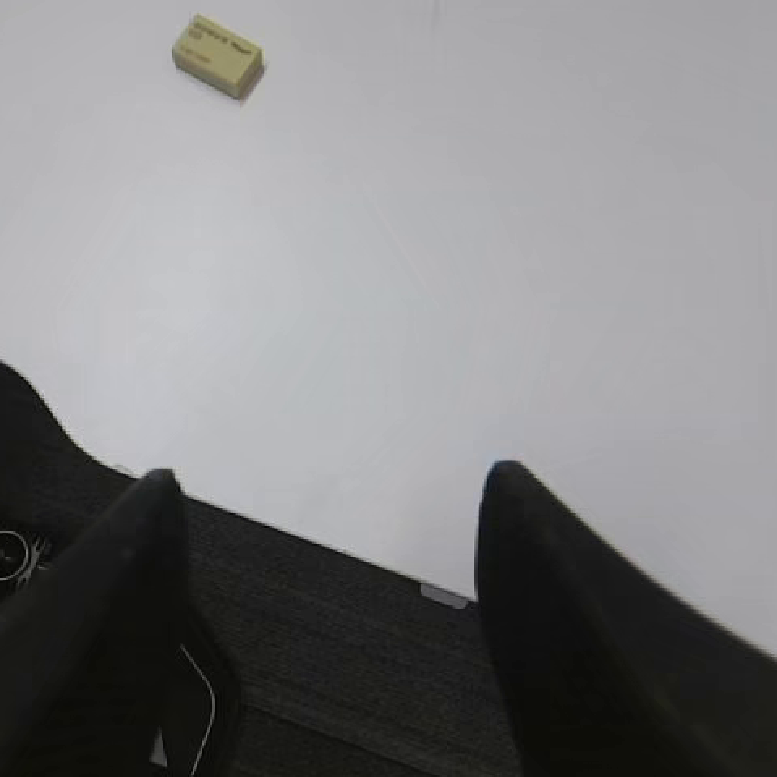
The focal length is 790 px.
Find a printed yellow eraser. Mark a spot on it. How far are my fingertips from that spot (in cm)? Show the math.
Where the fingertips would meet: pixel (339, 524), depth: about 12.1 cm
Printed yellow eraser: pixel (208, 49), depth: about 32.9 cm
Forward = object depth - fingertip depth = 32.9 - 12.1 = 20.8 cm
Right of the fingertips: about -5.6 cm
Down from the fingertips: about -15.3 cm
Total distance = sqrt(forward^2 + right^2 + down^2) = sqrt(20.8^2 + (-5.6)^2 + (-15.3)^2) = 26.4 cm
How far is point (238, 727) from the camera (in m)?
0.925
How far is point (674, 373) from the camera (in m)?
0.318
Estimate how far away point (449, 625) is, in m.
0.975
